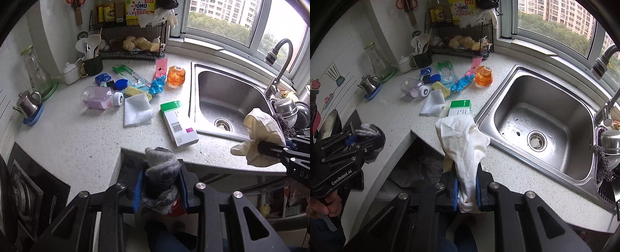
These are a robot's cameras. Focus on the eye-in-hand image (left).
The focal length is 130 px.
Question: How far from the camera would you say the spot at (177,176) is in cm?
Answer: 9.5

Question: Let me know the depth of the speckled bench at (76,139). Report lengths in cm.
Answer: 28.8

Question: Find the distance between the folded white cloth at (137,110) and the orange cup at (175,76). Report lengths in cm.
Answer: 16.9

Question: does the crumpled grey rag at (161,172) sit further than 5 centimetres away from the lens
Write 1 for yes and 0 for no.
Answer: 1

